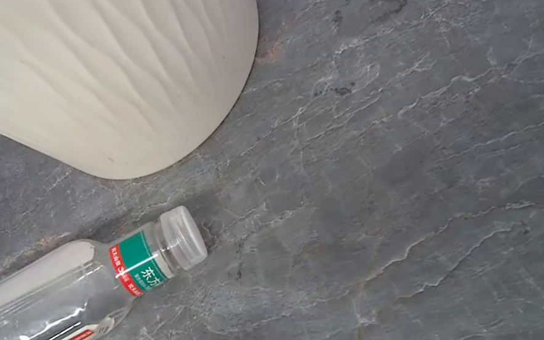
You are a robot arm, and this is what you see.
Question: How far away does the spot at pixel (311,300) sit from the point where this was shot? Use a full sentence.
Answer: The spot at pixel (311,300) has a depth from the camera of 0.271 metres.

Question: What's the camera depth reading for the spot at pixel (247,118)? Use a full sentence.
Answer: Looking through the camera, the spot at pixel (247,118) is about 0.328 metres away.

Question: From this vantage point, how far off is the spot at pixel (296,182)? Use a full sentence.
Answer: The spot at pixel (296,182) sits 0.301 metres from the camera.

